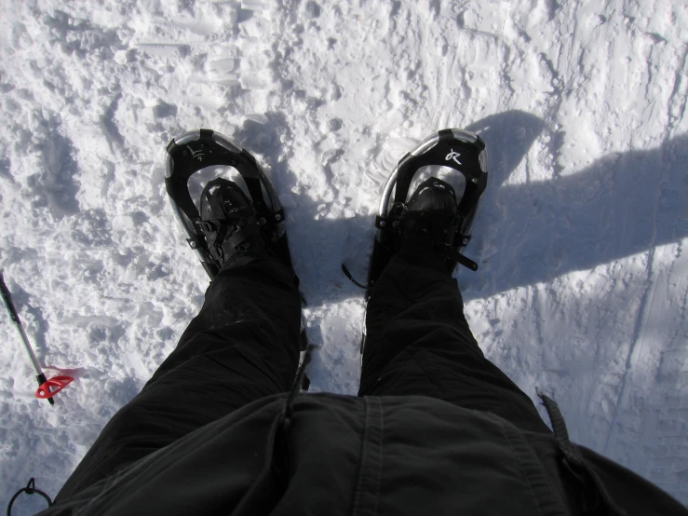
Between the black pants and the black boot located at (431, 221), what's closest to the camera? Use a full sentence. Answer: Looking at the black pants and the black boot located at (431, 221), the camera sits closer to the black pants.
More than 25 centimeters wide: is that true of the black boot located at (431, 221)? Answer: nope
